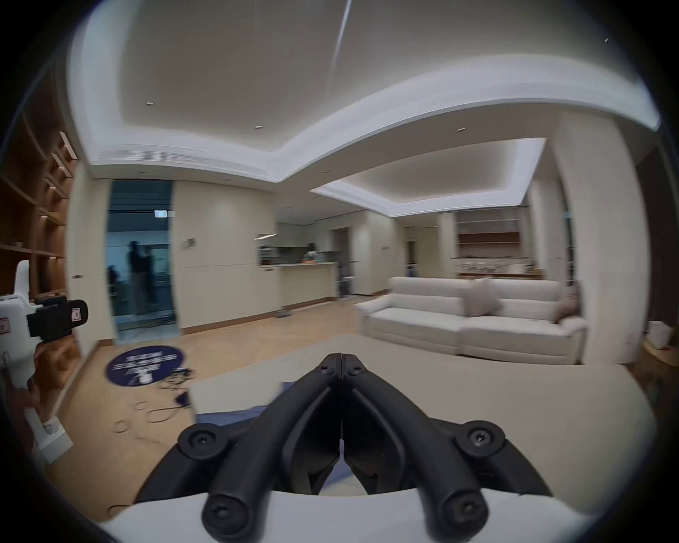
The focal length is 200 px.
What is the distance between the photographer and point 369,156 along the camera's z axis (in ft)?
7.61

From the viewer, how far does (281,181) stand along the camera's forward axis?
3.04 metres

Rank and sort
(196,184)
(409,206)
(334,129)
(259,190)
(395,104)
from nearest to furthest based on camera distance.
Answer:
(395,104) → (334,129) → (196,184) → (259,190) → (409,206)

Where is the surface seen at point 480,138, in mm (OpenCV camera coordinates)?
(1588, -1497, 1561)

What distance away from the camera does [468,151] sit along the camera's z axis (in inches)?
92.08

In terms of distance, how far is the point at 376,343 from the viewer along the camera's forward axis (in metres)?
1.26

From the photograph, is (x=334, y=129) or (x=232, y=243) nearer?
(x=334, y=129)

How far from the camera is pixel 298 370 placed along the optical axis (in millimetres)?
938

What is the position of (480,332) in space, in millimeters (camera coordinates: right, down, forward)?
(1351, 578, 1563)

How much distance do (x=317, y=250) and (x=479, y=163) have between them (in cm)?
533.1

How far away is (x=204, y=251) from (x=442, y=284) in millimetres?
3438

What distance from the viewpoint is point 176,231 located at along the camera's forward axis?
2.28 m

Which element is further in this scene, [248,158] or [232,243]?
[232,243]

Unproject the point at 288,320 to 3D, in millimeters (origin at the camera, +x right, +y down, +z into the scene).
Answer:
(-904, 858, 3429)

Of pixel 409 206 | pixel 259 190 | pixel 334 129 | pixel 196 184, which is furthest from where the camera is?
pixel 409 206

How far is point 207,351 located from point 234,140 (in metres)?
2.78

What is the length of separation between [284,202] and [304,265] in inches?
58.77

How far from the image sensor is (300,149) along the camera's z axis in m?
2.54

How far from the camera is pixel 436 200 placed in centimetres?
503.8

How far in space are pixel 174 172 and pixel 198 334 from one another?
7.827 feet

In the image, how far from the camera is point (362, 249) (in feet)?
17.91

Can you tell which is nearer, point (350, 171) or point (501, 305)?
point (501, 305)

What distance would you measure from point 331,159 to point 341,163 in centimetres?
17.5
